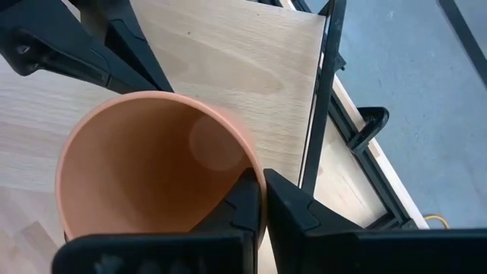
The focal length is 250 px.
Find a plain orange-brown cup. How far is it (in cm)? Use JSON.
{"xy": [157, 154], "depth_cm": 15.0}
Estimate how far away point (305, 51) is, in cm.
22.6
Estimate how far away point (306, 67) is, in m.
0.227
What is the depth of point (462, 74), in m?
1.266
